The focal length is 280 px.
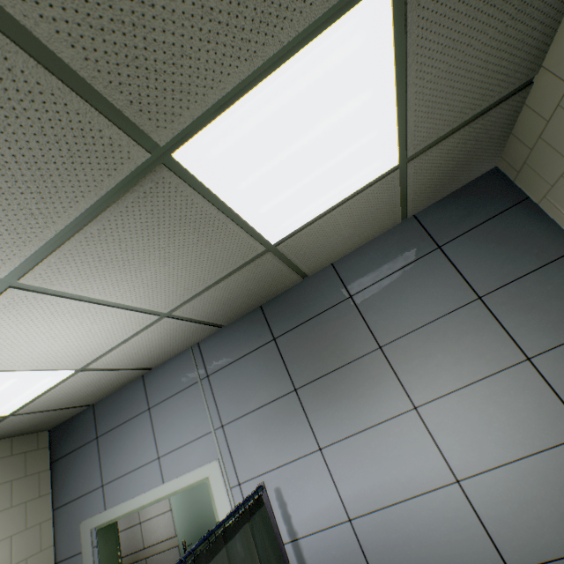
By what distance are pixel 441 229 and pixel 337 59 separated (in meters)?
1.74

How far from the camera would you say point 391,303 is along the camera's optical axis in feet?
7.67

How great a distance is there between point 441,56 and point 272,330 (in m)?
2.21

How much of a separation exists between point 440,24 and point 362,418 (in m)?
2.35

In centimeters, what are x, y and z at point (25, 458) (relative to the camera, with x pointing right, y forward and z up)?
(-294, 323, -203)

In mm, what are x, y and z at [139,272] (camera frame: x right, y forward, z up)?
(-835, 1655, 54)

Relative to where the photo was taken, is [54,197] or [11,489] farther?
[11,489]

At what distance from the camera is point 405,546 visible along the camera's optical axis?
191cm

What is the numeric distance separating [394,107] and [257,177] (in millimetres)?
739

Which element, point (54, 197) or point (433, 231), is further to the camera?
point (433, 231)

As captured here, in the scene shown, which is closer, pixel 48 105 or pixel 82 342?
pixel 48 105

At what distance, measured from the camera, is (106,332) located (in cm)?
208

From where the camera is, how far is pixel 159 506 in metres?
6.20

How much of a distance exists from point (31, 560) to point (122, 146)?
14.1 feet

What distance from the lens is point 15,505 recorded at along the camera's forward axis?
2973 mm

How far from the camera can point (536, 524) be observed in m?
1.70

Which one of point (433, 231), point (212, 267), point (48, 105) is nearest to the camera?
point (48, 105)

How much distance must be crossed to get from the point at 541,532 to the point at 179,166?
2.84m

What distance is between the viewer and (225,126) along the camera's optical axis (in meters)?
1.11

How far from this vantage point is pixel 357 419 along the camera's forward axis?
7.27 ft

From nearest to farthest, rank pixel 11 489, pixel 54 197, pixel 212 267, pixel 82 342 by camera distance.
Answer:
1. pixel 54 197
2. pixel 212 267
3. pixel 82 342
4. pixel 11 489

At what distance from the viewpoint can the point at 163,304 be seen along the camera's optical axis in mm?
2064

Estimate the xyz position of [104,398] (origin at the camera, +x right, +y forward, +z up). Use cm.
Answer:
(-209, 332, -138)
